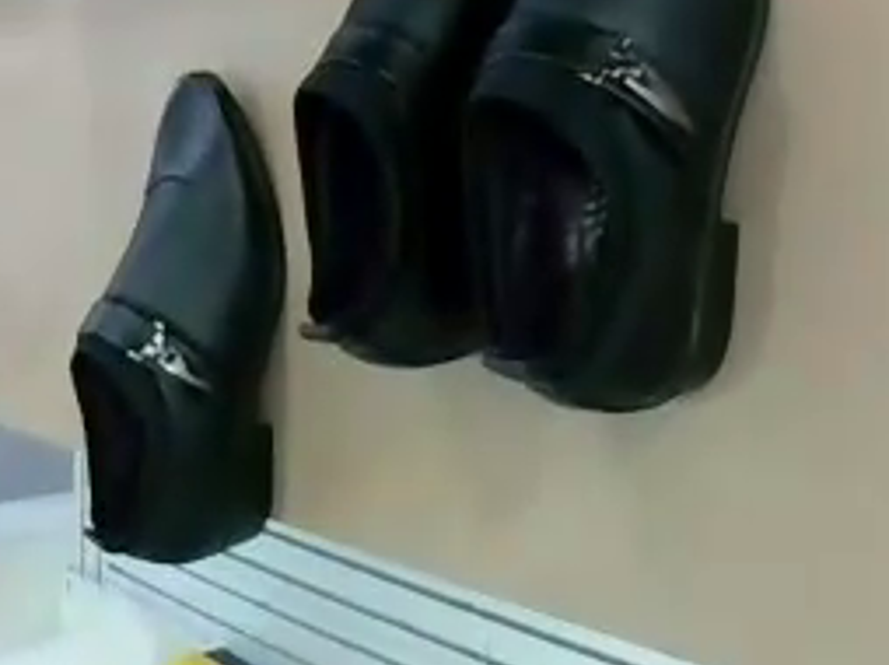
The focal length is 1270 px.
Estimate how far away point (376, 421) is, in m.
0.655
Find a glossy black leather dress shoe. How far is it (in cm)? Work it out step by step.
Location: (176, 344)
Edge pixels: (163, 562), (193, 76)
Size in the image = √((193 - 163)² + (562 - 76)²) = 487 px
Physical size ≈ 27.3 cm
Depth = focal length · physical size / size in the image = 1270 · 27.3 / 487 = 71.2 cm
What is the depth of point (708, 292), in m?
0.465
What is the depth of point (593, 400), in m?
0.461
